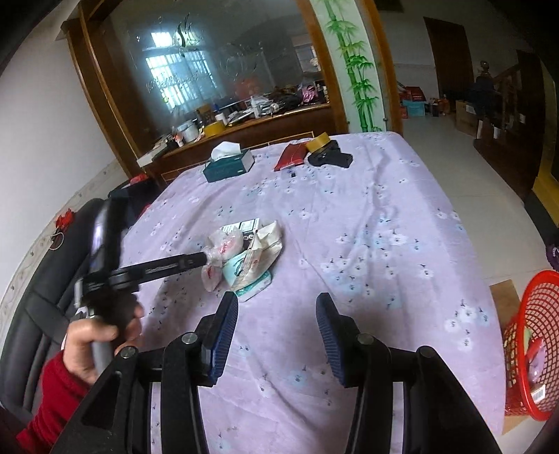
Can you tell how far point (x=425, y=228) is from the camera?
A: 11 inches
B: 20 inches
A: 11 inches
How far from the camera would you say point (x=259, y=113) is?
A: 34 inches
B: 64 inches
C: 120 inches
A: 34 inches
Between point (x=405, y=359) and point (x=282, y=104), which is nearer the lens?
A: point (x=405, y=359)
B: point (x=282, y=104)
A: point (x=405, y=359)
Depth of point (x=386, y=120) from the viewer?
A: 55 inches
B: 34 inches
B: 34 inches
